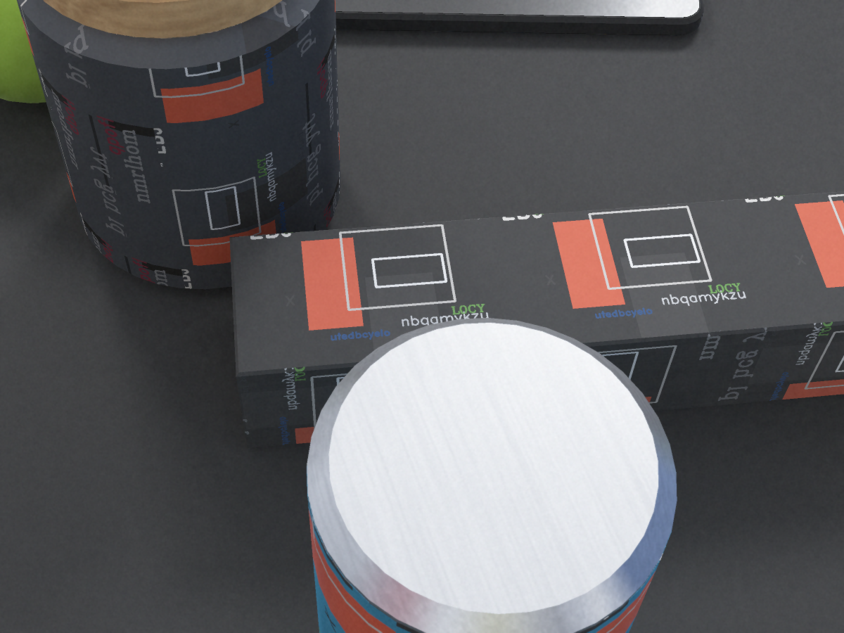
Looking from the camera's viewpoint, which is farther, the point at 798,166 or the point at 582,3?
the point at 582,3

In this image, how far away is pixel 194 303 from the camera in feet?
1.284

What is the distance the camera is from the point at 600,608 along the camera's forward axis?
0.693ft

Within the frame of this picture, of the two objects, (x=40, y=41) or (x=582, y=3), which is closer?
(x=40, y=41)

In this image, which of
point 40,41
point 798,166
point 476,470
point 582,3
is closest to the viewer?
point 476,470

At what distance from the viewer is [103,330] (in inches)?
15.13

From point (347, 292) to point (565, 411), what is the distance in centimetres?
12.8

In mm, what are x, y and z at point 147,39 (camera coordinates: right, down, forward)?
(-67, -68, 312)

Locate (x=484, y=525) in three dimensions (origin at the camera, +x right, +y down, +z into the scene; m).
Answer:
(0.011, 0.035, 0.216)

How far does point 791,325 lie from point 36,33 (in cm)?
21.3

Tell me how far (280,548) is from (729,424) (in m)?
0.134

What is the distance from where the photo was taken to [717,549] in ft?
1.145

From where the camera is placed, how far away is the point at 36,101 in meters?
0.421

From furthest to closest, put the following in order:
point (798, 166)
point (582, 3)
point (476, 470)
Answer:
1. point (582, 3)
2. point (798, 166)
3. point (476, 470)

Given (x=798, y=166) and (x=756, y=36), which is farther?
(x=756, y=36)

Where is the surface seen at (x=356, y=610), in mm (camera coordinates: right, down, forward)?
(-11, 51, 221)

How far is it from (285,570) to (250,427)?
41 millimetres

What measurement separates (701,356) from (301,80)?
0.133 metres

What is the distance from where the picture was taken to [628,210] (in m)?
0.367

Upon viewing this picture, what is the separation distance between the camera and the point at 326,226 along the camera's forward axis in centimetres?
40.2

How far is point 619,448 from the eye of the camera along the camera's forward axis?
22.6 cm

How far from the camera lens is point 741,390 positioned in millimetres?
370

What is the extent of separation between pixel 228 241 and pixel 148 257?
26mm
